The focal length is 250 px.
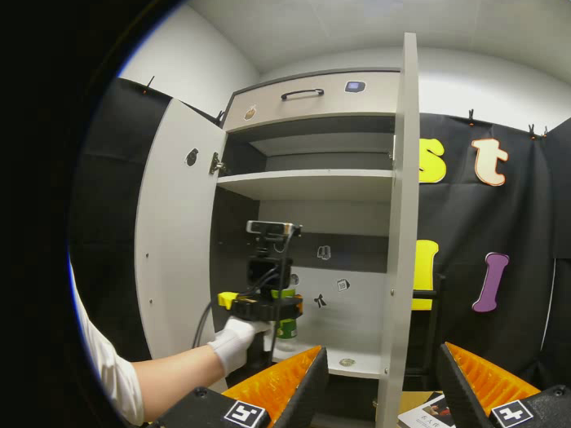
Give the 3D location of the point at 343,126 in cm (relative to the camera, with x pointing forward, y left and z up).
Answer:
(56.4, -12.0, 25.0)

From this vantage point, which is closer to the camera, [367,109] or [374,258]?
[367,109]

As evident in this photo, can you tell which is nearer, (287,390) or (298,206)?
(287,390)

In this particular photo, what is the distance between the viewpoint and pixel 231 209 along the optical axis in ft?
2.341

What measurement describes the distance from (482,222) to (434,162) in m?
0.347

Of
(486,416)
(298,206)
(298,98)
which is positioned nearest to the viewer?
(486,416)

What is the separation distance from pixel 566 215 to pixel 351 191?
3.148 feet

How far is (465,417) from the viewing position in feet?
0.141

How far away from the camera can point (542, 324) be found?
0.509 meters

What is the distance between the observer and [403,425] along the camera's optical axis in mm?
338

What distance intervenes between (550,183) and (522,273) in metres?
0.530

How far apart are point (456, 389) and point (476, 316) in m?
0.989

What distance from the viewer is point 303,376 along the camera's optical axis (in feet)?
0.332

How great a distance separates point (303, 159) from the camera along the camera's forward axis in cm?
78.7

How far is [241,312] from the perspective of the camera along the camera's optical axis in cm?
37.9

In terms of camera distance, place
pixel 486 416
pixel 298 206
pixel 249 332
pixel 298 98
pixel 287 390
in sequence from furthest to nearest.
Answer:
pixel 298 206, pixel 298 98, pixel 249 332, pixel 287 390, pixel 486 416

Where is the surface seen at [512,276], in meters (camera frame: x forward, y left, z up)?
(0.643, -0.894, -0.249)

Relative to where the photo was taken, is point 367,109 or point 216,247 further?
point 216,247

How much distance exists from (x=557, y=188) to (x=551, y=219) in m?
0.181

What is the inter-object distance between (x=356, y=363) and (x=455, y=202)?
30.32 inches

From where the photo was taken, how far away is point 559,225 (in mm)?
538

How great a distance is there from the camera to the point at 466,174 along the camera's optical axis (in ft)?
2.607

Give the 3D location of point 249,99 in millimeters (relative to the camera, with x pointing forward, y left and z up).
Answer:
(635, 149, 386)
